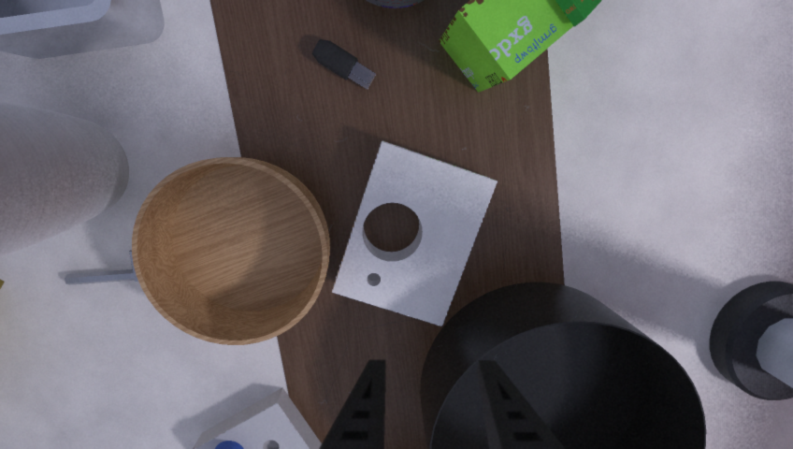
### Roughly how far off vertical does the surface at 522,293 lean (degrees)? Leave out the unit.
1

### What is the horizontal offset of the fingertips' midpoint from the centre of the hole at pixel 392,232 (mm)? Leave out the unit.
8

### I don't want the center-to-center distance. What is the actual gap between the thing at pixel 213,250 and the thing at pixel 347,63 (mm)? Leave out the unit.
73

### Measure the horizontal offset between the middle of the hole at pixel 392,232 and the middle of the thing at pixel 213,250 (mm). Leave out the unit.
103

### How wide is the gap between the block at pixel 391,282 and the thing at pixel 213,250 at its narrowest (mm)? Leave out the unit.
7

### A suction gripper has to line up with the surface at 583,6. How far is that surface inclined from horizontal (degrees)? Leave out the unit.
40

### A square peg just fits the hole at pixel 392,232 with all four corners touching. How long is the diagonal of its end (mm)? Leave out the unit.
40

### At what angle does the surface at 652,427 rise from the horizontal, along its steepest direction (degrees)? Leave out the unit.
89

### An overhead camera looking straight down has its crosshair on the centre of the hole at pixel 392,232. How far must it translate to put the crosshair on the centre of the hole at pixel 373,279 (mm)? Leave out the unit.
35

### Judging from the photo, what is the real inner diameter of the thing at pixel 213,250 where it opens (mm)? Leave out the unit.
115

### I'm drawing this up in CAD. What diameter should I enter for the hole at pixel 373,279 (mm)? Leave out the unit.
9

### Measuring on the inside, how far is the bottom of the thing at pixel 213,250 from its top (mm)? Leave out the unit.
43

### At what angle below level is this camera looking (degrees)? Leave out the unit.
79

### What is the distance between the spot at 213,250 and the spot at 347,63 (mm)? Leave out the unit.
162

